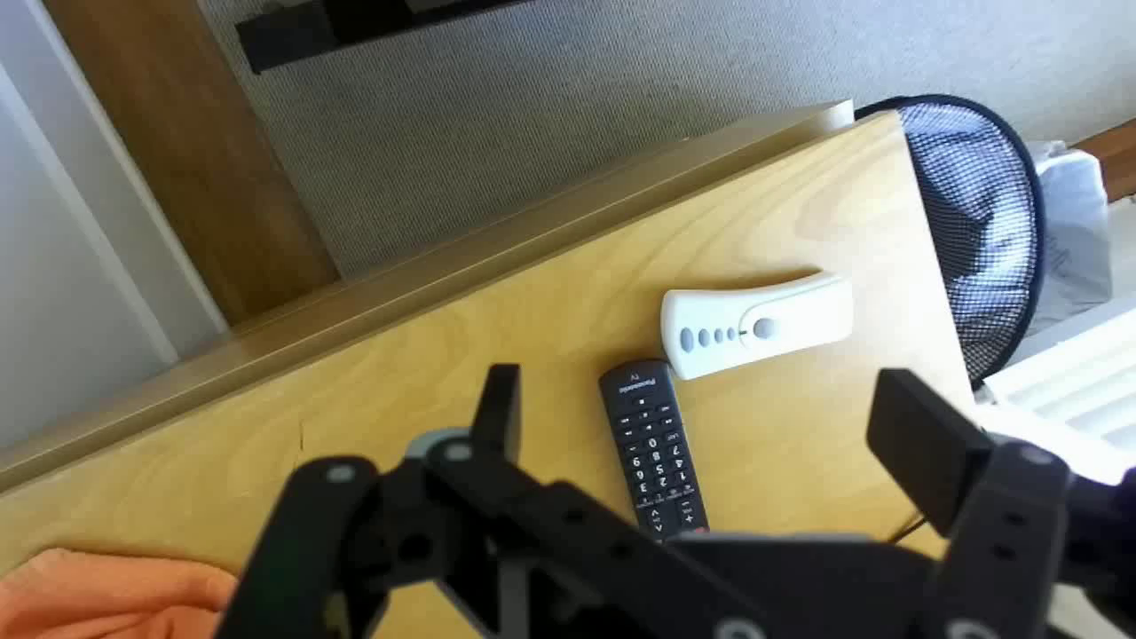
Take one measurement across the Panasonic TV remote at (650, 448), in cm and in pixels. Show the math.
Physical span ≈ 4.9 cm
Opposite edges: (619, 456), (686, 440)
Span in pixels = √((686 − 619)² + (456 − 440)²) = 69 px
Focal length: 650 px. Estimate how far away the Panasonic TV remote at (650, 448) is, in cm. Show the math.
Depth = focal length × physical span ÷ span in pixels = 650 × 4.9 ÷ 69 = 46.2 cm
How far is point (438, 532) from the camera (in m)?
0.114
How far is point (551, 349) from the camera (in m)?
0.461
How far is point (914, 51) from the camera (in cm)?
124.8
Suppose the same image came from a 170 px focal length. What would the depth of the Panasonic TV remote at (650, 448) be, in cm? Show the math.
Depth = focal length × physical span ÷ span in pixels = 170 × 4.9 ÷ 69 = 12.1 cm
